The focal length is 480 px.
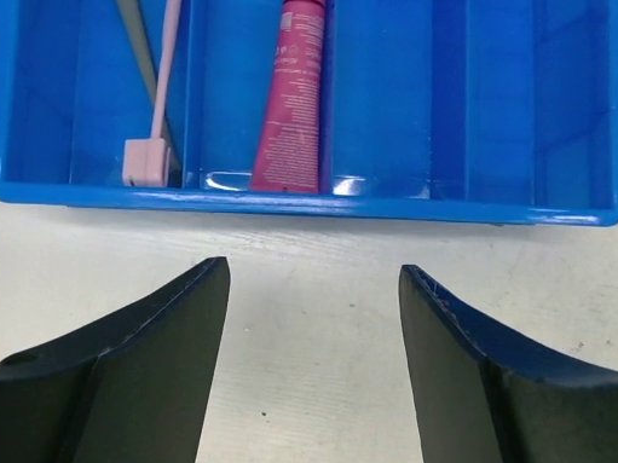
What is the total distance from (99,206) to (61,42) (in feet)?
0.390

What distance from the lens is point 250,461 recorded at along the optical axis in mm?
323

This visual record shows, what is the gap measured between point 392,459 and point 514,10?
0.342 metres

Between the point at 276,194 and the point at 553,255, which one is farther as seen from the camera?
the point at 553,255

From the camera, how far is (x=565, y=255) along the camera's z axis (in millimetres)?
353

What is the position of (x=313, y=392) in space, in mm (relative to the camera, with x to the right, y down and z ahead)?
(4, 110, 329)

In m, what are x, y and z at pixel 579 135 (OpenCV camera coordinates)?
(0.175, -0.062, 0.297)

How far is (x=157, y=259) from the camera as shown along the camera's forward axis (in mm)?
320

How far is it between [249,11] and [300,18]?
4.8 cm

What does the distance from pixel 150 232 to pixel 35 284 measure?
79 mm

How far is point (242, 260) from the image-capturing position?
0.326m

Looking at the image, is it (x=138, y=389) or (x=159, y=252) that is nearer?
(x=138, y=389)

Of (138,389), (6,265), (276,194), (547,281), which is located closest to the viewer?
(138,389)

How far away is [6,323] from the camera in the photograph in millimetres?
309

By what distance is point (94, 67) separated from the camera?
0.313 m

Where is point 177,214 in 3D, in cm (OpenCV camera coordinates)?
(-8.8, -1.1, 32.3)

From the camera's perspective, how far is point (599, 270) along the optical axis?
1.167 feet

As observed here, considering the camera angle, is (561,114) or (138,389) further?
(561,114)

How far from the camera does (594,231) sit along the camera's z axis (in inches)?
14.03

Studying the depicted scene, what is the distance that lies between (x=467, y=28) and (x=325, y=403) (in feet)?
0.859

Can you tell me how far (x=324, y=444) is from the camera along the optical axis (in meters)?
0.328

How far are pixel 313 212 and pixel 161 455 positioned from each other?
0.164 meters

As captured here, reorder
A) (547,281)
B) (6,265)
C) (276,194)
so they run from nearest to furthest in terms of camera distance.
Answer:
(276,194) < (6,265) < (547,281)
